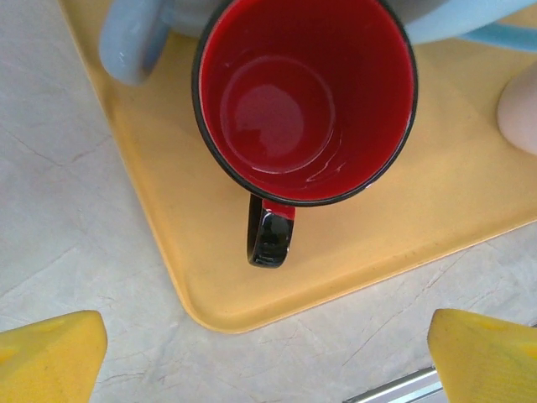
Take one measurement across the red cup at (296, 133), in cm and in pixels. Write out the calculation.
Real size ≈ 8.2 cm
Edge pixels: (200, 133), (409, 133)
Size in pixels = 409 - 200 = 209 px
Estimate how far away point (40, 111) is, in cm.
19.3
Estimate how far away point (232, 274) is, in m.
0.218
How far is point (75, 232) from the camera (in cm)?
20.6
